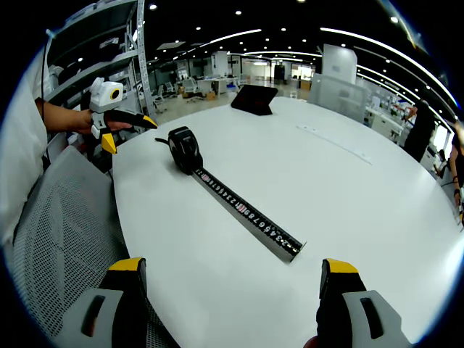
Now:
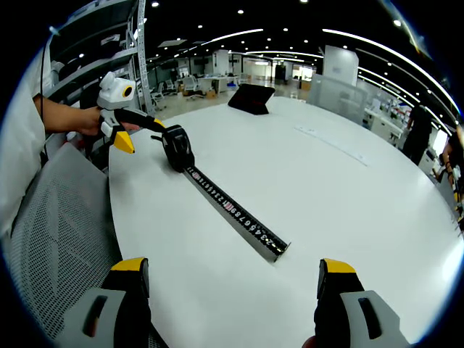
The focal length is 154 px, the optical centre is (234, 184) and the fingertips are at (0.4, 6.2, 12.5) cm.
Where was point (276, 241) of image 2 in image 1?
[292, 241]
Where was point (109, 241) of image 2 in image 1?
[115, 244]
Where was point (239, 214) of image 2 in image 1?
[253, 216]
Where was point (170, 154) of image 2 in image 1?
[176, 156]
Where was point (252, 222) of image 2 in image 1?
[266, 223]
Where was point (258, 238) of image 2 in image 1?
[273, 239]
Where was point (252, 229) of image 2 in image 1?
[267, 230]
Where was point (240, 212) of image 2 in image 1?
[254, 214]
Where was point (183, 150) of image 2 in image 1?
[191, 152]
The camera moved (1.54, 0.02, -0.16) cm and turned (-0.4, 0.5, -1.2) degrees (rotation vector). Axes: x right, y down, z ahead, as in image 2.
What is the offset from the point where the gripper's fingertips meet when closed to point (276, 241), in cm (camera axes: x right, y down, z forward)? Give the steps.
In image 1: (292, 241)
Lens distortion: too large to triangulate
Depth ≈ 17.4 cm
Right of the camera ≈ 5.2 cm
Down from the camera ≈ 7.0 cm
From the fingertips = (right, down, depth) - fingertips = (5.2, 7.0, 17.4) - (0.4, 6.2, 12.5) = (4.8, 0.8, 4.9) cm
Between the fingers? no
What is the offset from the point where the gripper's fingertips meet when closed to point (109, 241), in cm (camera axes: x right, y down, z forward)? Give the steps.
In image 1: (115, 244)
Lens distortion: too large to triangulate
Depth ≈ 19.1 cm
Right of the camera ≈ -22.1 cm
Down from the camera ≈ 10.0 cm
From the fingertips = (right, down, depth) - fingertips = (-22.1, 10.0, 19.1) - (0.4, 6.2, 12.5) = (-22.5, 3.8, 6.6) cm
Between the fingers? no
